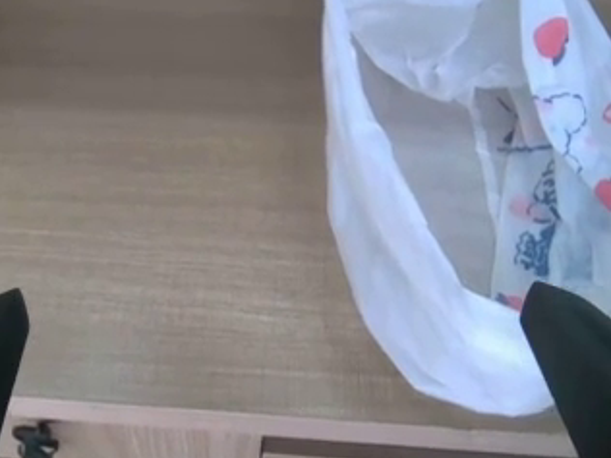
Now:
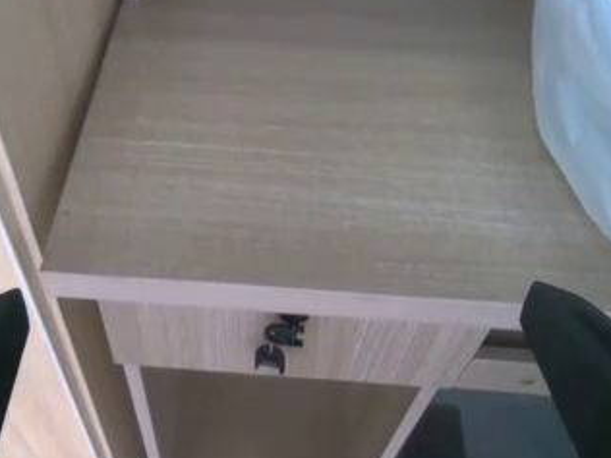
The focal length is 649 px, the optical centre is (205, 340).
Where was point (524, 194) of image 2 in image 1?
[302, 279]
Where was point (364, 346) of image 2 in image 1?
[140, 441]
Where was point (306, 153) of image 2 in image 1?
[73, 234]
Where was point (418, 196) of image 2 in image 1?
[183, 283]
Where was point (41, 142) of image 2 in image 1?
out of view
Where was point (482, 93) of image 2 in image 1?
[284, 161]
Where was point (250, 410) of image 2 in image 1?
out of view
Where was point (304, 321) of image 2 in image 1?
[50, 423]
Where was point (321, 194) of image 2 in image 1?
[77, 282]
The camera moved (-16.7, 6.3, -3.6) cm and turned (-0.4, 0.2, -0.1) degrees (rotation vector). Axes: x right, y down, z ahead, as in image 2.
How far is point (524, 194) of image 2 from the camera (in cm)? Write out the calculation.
In image 1: (302, 279)
Lens distortion: small
With the camera's turn undone = (302, 279) rotated by (0.4, -0.2, 0.1) degrees = (300, 275)
Parallax in x = 300 - 524 = -224 px
Pixels from centre = 300 - 205 = 95 px
Depth = (focal length · move right - pixels from centre · move ahead) / parallax = (649 · (-16.7) - 95 · (-3.6)) / (-224) = (-10838.3 - (-342)) / (-224) = -10496.3 / (-224) = 46.9 cm
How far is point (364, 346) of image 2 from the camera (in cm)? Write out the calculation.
In image 1: (140, 441)
Lens distortion: small
With the camera's turn undone = (140, 441) rotated by (0.4, -0.2, 0.1) degrees = (138, 436)
Parallax in x = 138 - 364 = -226 px
Pixels from centre = 138 - 205 = -67 px
Depth = (focal length · move right - pixels from centre · move ahead) / parallax = (649 · (-16.7) - (-67) · (-3.6)) / (-226) = (-10838.3 - 241.2) / (-226) = -11079.5 / (-226) = 49.0 cm
